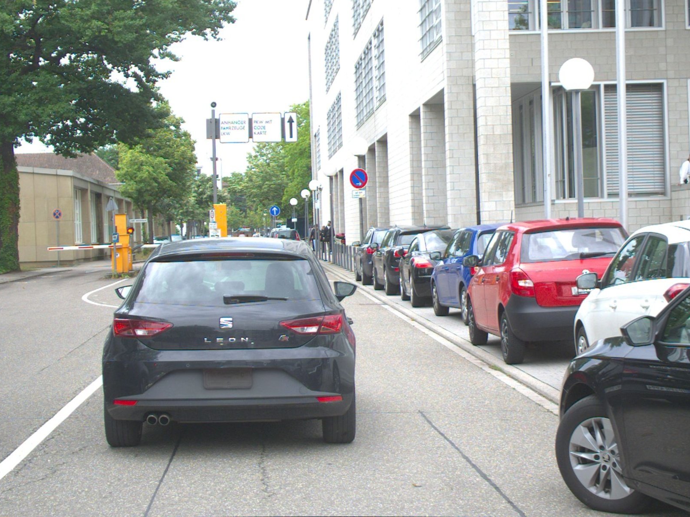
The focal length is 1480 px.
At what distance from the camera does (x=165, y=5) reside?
57.8 metres

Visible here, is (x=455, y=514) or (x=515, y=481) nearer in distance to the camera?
(x=455, y=514)

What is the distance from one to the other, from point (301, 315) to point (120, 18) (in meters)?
46.6

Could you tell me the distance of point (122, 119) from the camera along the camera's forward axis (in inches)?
2424

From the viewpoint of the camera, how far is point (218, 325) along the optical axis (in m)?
9.21

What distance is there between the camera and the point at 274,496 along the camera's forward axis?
823 cm

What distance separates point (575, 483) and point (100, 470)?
299 centimetres

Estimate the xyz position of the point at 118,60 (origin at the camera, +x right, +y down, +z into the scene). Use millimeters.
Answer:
(-9160, -7942, 59607)

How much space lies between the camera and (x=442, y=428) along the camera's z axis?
11.0 meters

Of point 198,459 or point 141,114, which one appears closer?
point 198,459

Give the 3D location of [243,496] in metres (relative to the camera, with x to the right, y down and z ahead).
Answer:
(-0.57, 1.31, 8.21)

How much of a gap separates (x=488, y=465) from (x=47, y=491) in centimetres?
274

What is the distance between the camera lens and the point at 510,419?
1149cm

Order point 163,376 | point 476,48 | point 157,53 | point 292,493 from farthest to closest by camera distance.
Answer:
point 157,53
point 476,48
point 163,376
point 292,493

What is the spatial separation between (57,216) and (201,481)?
71.3m

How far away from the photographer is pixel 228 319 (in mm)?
9247

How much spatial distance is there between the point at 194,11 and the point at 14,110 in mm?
9746

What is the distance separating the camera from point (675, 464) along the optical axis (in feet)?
22.5

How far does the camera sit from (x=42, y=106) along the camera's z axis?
55.9 metres

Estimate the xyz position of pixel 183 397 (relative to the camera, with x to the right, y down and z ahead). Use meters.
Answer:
(-0.99, 0.85, 9.10)

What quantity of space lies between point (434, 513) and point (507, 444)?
240 cm

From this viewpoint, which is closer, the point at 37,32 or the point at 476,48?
the point at 476,48

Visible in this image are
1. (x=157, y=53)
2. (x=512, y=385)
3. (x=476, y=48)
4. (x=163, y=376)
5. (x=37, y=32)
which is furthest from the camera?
(x=37, y=32)
